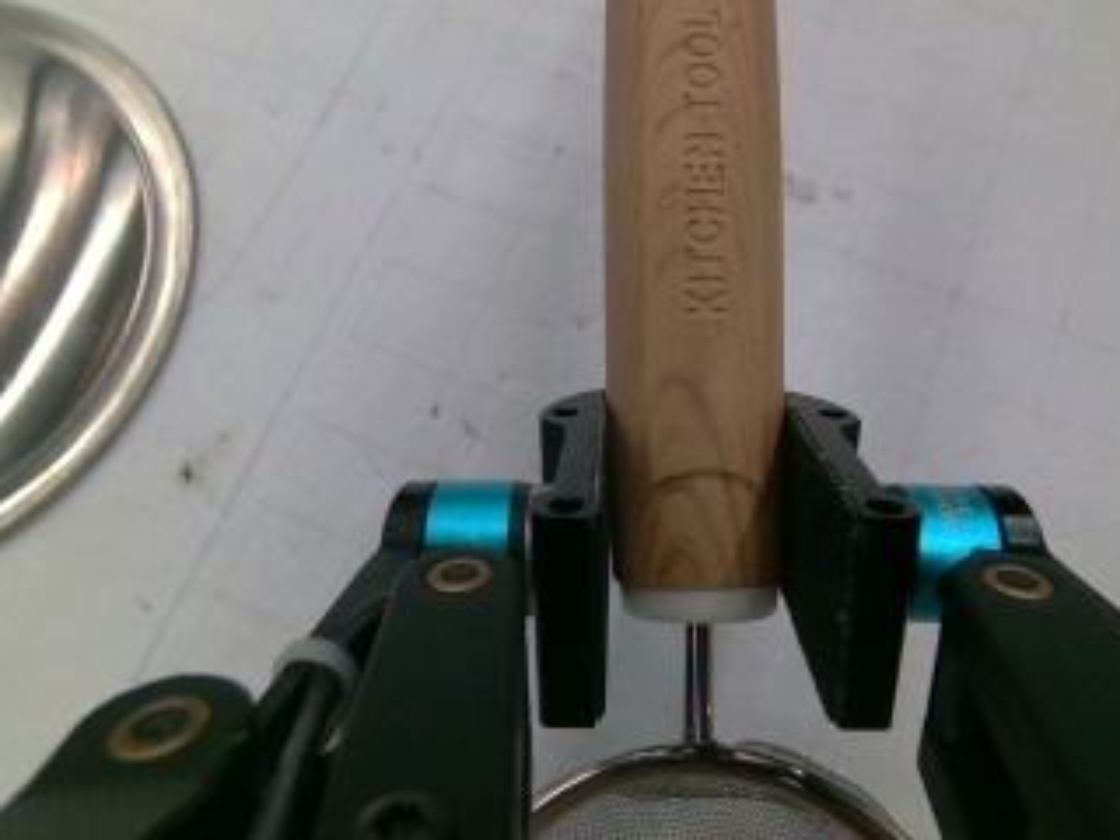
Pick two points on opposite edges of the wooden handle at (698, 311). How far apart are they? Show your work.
Real size: about 2.2 cm
Endpoints: (607, 311), (782, 311)
Apparent size = 782 - 607 = 175 px
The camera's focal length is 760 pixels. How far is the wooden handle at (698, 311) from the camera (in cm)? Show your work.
Depth = focal length * real size / apparent size = 760 * 2.2 / 175 = 9.6 cm
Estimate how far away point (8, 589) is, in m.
0.149
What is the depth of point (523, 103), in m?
0.180
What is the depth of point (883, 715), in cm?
7.9
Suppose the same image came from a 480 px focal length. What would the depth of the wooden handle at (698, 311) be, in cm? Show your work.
Depth = focal length * real size / apparent size = 480 * 2.2 / 175 = 6.0 cm
